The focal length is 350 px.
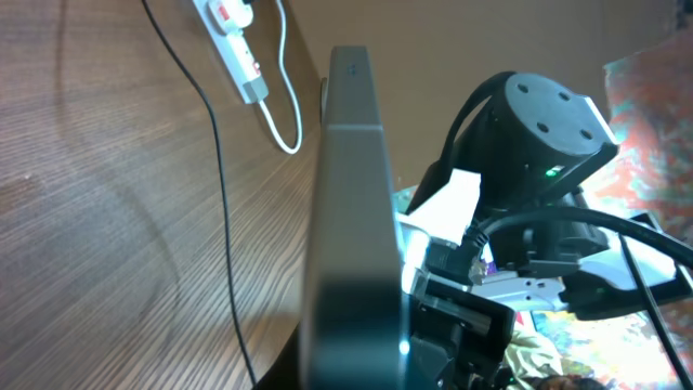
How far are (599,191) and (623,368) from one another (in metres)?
1.494

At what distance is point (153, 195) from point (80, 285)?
0.343ft

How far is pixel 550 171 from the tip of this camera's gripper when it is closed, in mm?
130

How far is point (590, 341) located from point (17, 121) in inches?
135.52

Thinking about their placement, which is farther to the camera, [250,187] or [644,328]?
[644,328]

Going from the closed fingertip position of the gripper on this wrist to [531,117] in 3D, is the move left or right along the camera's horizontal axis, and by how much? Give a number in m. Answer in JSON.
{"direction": "right", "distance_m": 0.089}

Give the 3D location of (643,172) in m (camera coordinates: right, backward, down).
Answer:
(1.932, -2.262, -0.150)

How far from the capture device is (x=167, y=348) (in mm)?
306

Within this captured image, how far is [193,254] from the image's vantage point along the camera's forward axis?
1.193ft

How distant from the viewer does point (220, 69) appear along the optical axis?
0.501 m

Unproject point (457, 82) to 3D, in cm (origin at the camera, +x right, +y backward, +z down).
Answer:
(27.0, -85.8, -27.7)

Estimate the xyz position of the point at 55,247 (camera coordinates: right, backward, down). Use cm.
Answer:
(-20.7, -24.6, 3.7)

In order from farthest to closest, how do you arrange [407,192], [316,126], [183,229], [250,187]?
[407,192] → [316,126] → [250,187] → [183,229]

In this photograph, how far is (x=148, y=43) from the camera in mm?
382

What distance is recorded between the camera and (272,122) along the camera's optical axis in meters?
0.583

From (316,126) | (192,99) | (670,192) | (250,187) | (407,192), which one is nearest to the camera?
(192,99)

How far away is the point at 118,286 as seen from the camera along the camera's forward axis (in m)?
0.281

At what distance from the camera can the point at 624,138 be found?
2.208m

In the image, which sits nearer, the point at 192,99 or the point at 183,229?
the point at 183,229

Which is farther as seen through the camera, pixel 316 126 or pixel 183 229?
pixel 316 126

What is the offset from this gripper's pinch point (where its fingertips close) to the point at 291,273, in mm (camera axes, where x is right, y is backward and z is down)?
(-84, -441, 85)

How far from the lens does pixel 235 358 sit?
63mm

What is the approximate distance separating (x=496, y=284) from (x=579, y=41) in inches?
25.51

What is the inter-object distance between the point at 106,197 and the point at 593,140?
34.6 cm

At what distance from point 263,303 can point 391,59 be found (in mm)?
660

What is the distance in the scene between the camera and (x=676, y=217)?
7.671 feet

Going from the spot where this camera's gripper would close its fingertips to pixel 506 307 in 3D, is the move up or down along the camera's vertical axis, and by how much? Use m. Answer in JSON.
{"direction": "down", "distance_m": 0.020}
